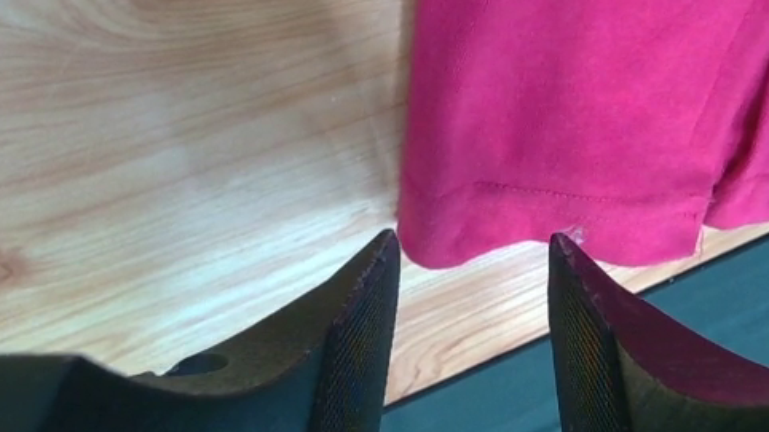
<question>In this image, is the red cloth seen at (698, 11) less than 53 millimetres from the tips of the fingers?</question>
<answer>no</answer>
